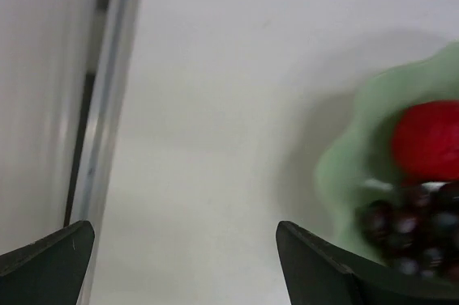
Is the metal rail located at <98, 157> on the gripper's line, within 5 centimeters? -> No
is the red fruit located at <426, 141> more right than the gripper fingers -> Yes
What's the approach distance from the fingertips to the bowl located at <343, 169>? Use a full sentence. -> The forward distance from the fingertips along the tool axis to the bowl located at <343, 169> is 10.5 centimeters.
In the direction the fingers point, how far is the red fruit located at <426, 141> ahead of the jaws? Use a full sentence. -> Projected onto the approach axis, the distance from the fingertips to the red fruit located at <426, 141> comes to 9.7 centimeters.
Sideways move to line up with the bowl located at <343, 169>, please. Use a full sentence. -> The side offset from the fingertips to the bowl located at <343, 169> works out to 13.3 centimeters right.
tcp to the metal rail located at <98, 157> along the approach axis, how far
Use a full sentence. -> Looking down the gripper's axis, the fingertips are behind the metal rail located at <98, 157> by 14.3 centimeters.
